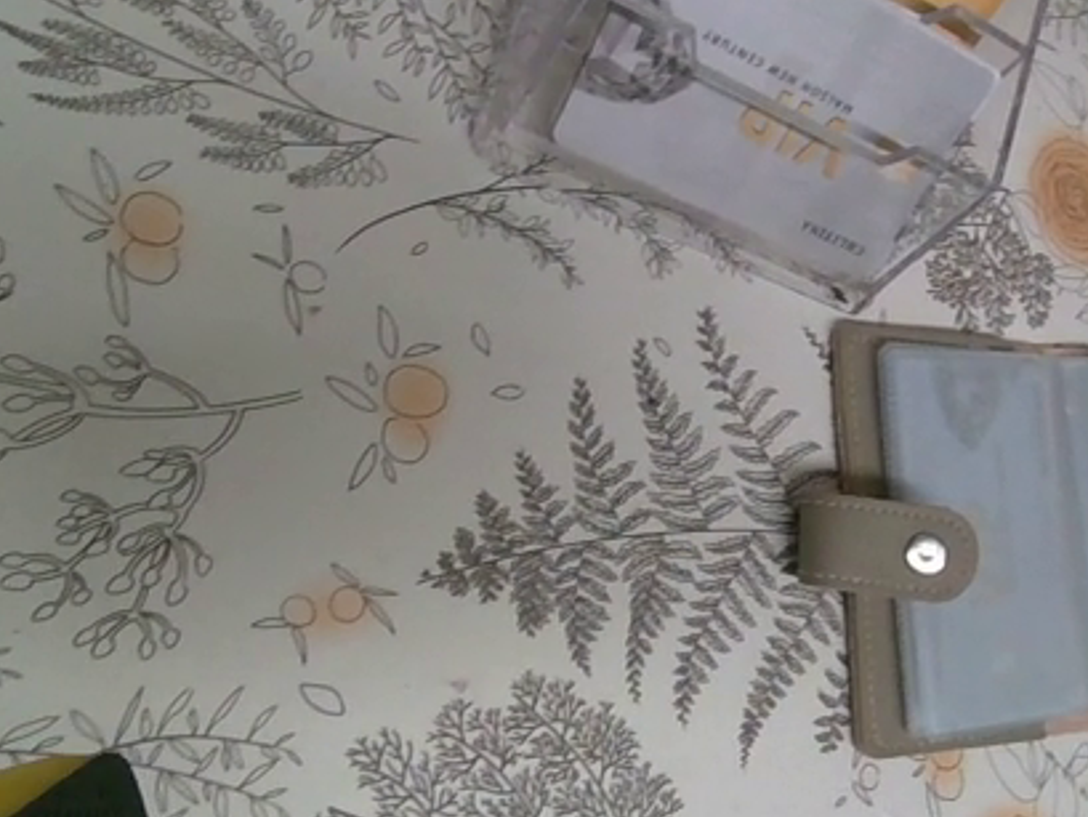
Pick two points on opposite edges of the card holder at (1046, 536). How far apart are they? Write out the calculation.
Actual size: about 10.1 cm
Edges: (1023, 343), (1048, 734)
Size in the image = sqrt((1048 - 1023)^2 + (734 - 343)^2) = 392 px
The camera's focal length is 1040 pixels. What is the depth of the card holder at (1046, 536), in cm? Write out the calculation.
Distance from the camera = focal length * actual size / size in the image = 1040 * 10.1 / 392 = 26.8 cm
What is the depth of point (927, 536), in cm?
23.3
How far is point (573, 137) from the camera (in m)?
0.218
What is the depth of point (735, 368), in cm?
24.2
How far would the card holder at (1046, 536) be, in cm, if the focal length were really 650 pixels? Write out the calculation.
Distance from the camera = focal length * actual size / size in the image = 650 * 10.1 / 392 = 16.7 cm
